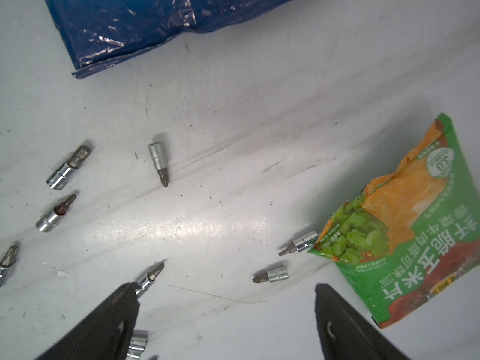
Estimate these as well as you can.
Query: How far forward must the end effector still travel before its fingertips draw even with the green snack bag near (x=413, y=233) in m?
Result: 0.062 m
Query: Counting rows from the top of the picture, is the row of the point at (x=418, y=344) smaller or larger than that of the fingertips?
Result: larger
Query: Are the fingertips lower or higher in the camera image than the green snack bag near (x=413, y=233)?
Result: lower
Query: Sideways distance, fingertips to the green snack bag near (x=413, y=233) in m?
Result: right 0.145 m
